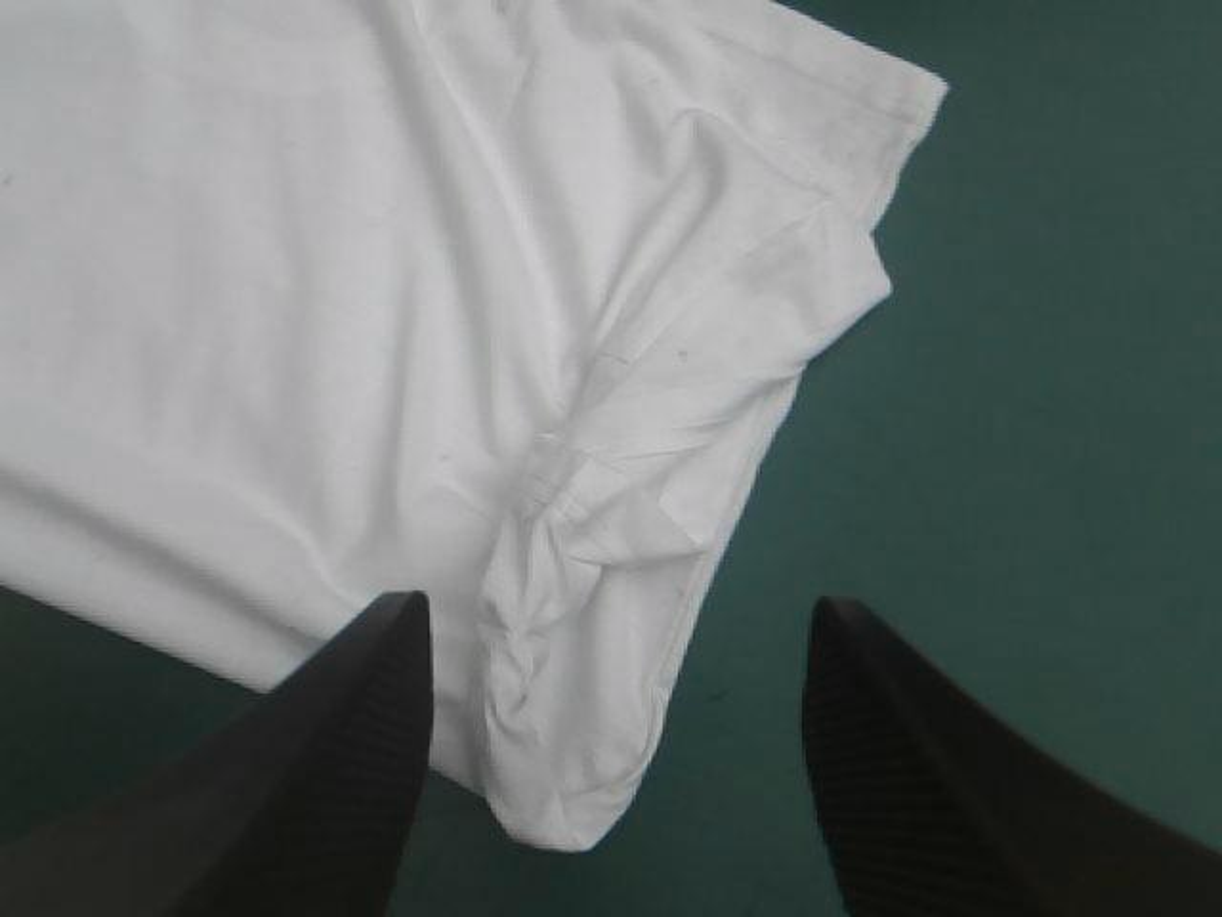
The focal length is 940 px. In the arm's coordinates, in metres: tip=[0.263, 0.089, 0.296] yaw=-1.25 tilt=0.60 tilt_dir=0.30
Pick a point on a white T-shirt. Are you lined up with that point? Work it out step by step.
White T-shirt: pixel (443, 297)
Going straight down, the gripper lands at: (598, 651)
Offset right in the picture ≈ -0.061 m
Offset up in the picture ≈ 0.127 m
Picture right, in the arm's axes = (cos(yaw), sin(yaw)) = (cos(-1.25), sin(-1.25)) = (0.315, -0.949)
Picture up, in the arm's axes = (-sin(yaw), cos(yaw)) = (0.949, 0.315)
Move = offset right · picture right + offset up · picture up = -0.061 · (0.315, -0.949) + 0.127 · (0.949, 0.315) = (0.101, 0.098) m
New position = tip + move = (0.263, 0.089) + (0.101, 0.098) = (0.364, 0.187) m
Length of the move = √(0.101² + 0.098²) = 0.141 m
Lined up (within 0.02 m)? 0.141 ≥ 0.02, so no
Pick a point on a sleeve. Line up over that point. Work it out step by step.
Sleeve: pixel (701, 153)
Going straight down, the gripper lands at: (598, 651)
Offset right in the picture ≈ 0.035 m
Offset up in the picture ≈ 0.189 m
Picture right, in the arm's axes = (cos(yaw), sin(yaw)) = (cos(-1.25), sin(-1.25)) = (0.315, -0.949)
Picture up, in the arm's axes = (-sin(yaw), cos(yaw)) = (0.949, 0.315)
Move = offset right · picture right + offset up · picture up = 0.035 · (0.315, -0.949) + 0.189 · (0.949, 0.315) = (0.190, 0.026) m
New position = tip + move = (0.263, 0.089) + (0.190, 0.026) = (0.453, 0.115) m
Length of the move = √(0.190² + 0.026²) = 0.192 m
Lined up to begin with (within 0.02 m)? 0.192 ≥ 0.02, so no
